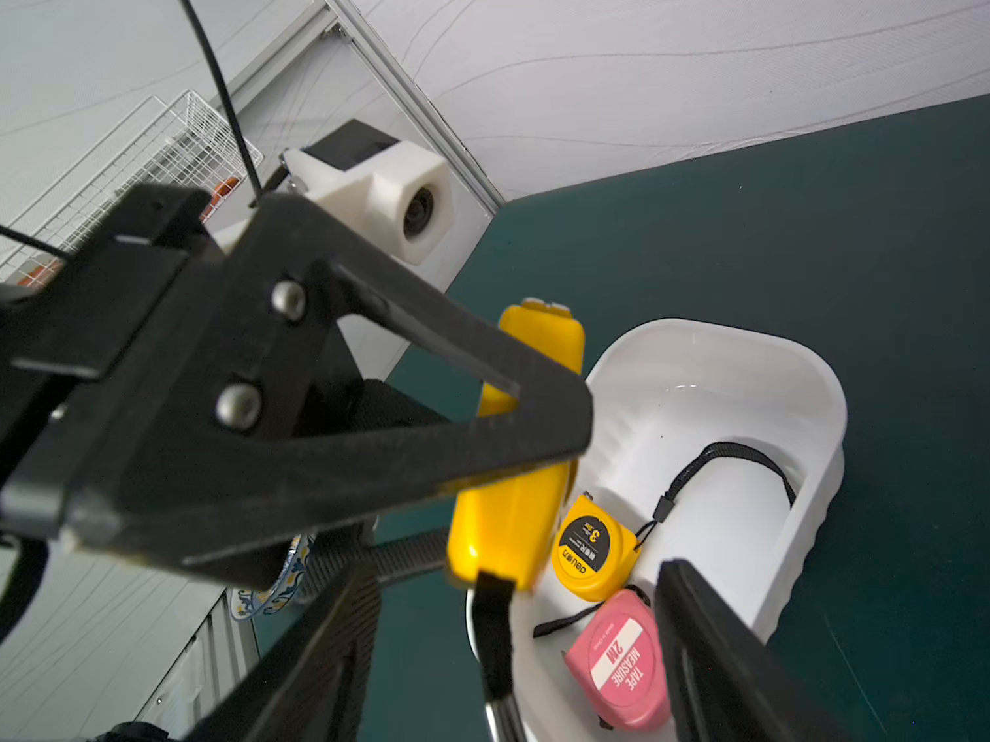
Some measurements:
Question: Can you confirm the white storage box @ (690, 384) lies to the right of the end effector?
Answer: yes

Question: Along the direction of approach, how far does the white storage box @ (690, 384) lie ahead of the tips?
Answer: about 0.244 m

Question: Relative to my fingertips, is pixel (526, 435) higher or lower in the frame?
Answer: higher

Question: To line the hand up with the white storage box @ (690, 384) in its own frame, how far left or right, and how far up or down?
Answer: 0.149 m to the right, 0.102 m down

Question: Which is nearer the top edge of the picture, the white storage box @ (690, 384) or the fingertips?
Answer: the white storage box @ (690, 384)

